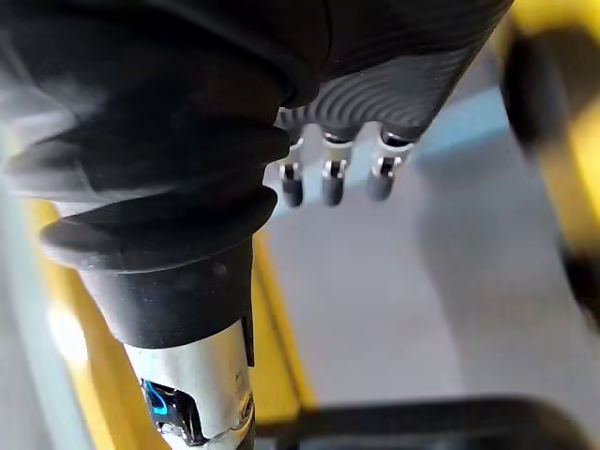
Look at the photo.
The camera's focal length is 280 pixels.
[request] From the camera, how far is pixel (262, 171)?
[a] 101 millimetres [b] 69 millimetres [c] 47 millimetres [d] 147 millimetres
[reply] b
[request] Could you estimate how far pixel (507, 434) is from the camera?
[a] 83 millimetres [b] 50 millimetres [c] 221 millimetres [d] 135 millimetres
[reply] d
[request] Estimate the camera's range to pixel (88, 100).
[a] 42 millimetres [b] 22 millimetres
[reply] a
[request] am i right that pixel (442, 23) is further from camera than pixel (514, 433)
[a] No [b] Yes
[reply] a
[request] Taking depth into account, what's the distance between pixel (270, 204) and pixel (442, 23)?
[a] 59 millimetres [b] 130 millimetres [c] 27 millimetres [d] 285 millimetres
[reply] a
